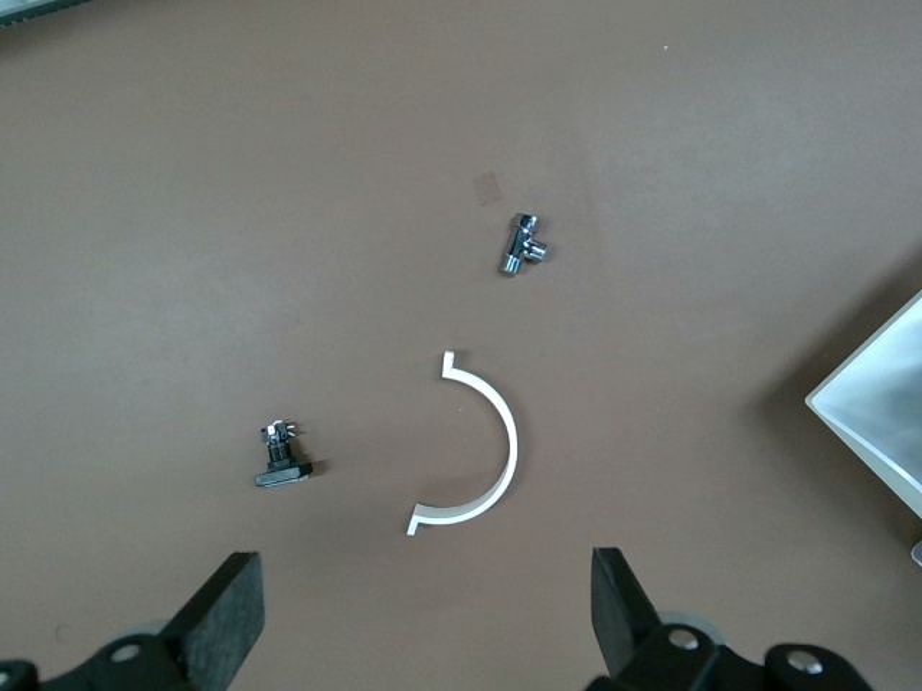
gripper tip distance to the small chrome fitting at (519, 245) = 416 mm
